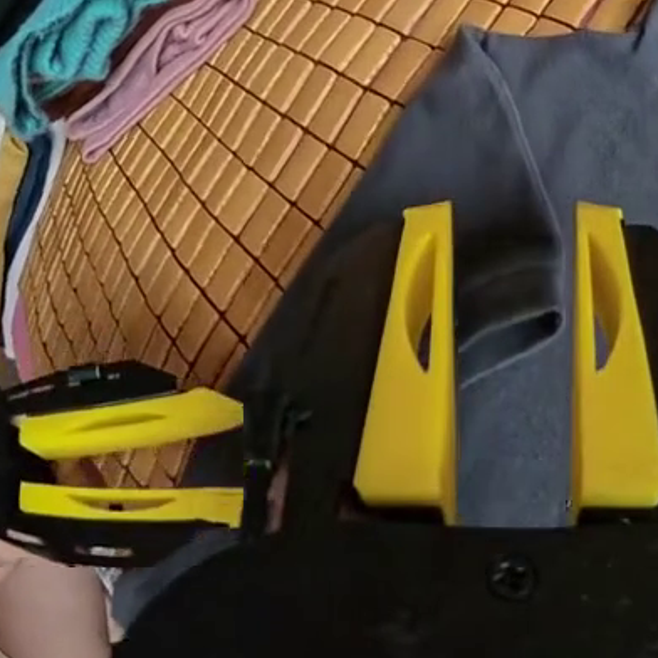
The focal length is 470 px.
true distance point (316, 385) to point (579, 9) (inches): 7.9
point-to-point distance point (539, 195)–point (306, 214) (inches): 4.8
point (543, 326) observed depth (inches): 6.1
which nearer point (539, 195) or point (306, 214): point (539, 195)
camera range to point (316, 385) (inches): 3.3
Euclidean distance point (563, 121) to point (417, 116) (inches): 2.7
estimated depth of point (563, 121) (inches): 6.1
